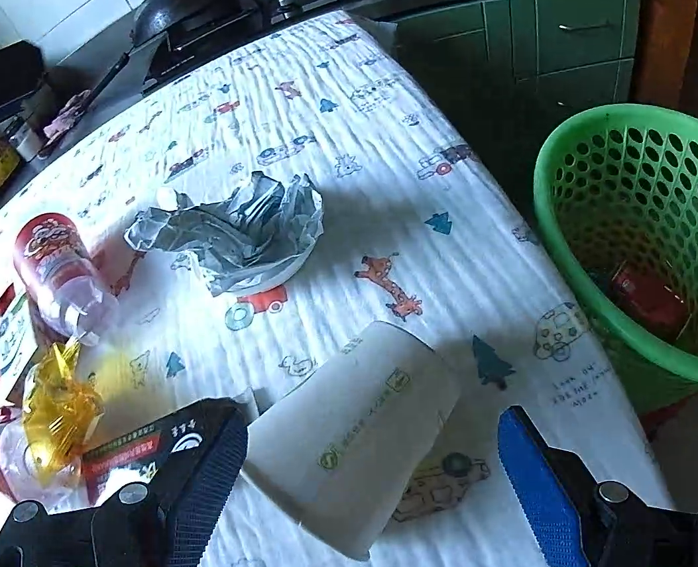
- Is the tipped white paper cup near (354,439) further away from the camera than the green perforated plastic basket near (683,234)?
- No.
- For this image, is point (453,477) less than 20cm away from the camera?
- Yes.
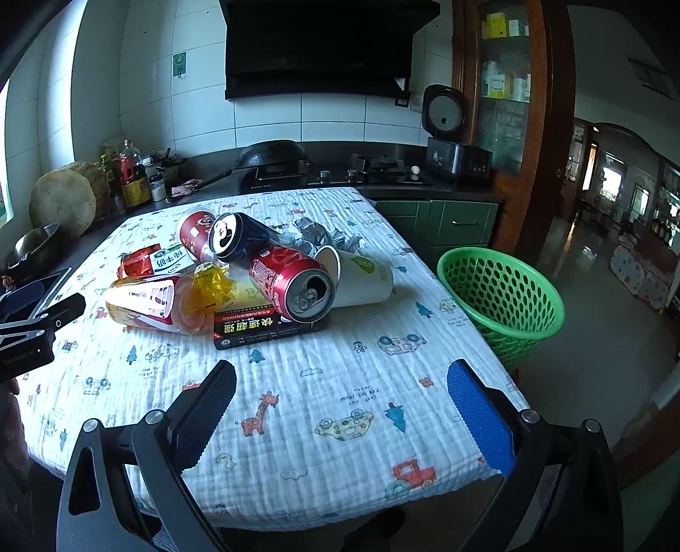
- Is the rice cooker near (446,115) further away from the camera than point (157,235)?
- Yes.
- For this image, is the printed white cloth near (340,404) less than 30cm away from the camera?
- Yes.
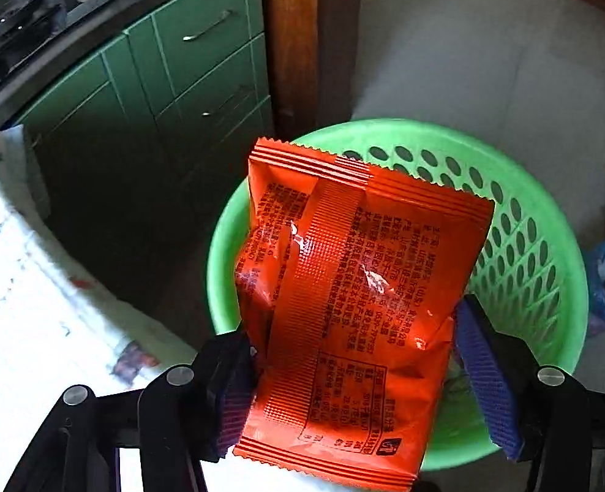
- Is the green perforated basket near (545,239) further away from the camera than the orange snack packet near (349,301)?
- Yes.
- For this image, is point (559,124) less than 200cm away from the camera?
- Yes.
